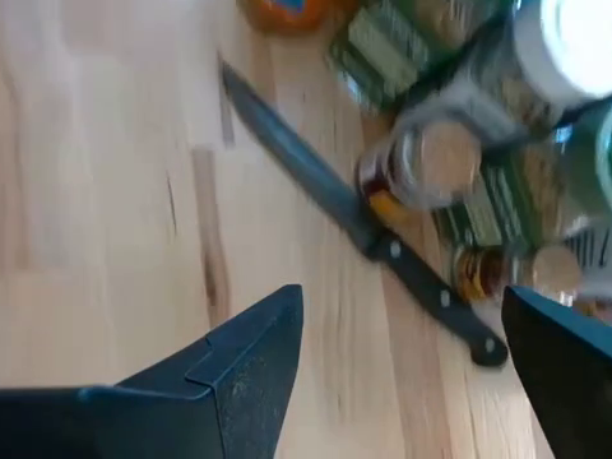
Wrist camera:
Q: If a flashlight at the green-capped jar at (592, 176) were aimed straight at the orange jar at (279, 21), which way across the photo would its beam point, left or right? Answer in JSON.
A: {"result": "left"}
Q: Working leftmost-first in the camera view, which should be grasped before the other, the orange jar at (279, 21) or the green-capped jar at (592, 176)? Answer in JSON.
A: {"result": "the orange jar"}
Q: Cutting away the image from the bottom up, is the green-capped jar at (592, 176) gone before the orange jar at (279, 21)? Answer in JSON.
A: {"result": "yes"}
